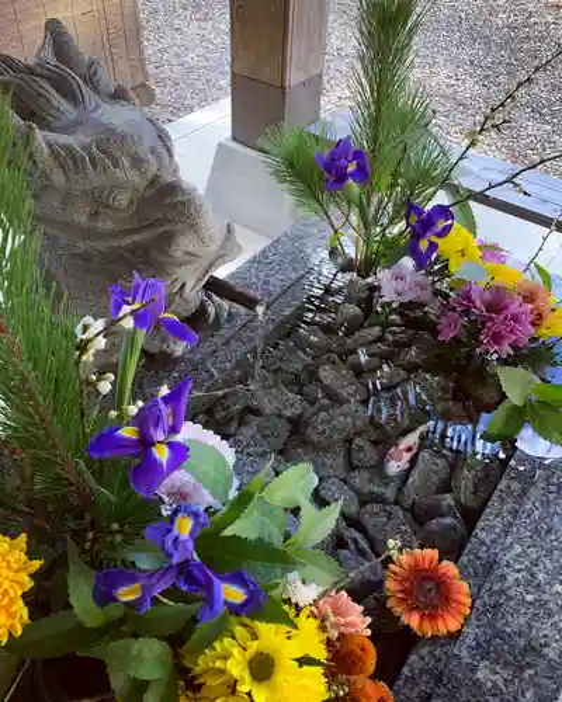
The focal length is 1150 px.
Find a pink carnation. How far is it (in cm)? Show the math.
Position in the image: (342, 615)
Edge pixels: (316, 603), (370, 631)
Span in the image = sqrt((370 - 316)^2 + (631 - 603)^2) = 61 px
Physical span: about 5.4 cm
Depth = focal length * physical span / span in the image = 1150 * 5.4 / 61 = 101.8 cm
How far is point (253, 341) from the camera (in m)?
1.451
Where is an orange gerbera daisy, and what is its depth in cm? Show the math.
Position in the image: (427, 593)
Edge pixels: (398, 558), (458, 629)
Span in the image = sqrt((458 - 398)^2 + (629 - 558)^2) = 93 px
Physical span: about 9.2 cm
Depth = focal length * physical span / span in the image = 1150 * 9.2 / 93 = 113.8 cm
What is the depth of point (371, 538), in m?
1.240
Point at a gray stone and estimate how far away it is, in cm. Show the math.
Position in the image: (318, 457)
Edge pixels: (285, 444), (346, 468)
Span in the image = sqrt((346 - 285)^2 + (468 - 444)^2) = 66 px
Physical span: about 7.5 cm
Depth = focal length * physical span / span in the image = 1150 * 7.5 / 66 = 130.7 cm
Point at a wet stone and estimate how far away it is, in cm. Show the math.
Position in the image: (425, 479)
Edge pixels: (401, 506), (443, 458)
Span in the image = sqrt((443 - 401)^2 + (506 - 458)^2) = 64 px
Physical span: about 7.2 cm
Depth = focal length * physical span / span in the image = 1150 * 7.2 / 64 = 129.4 cm
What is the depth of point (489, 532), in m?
1.230
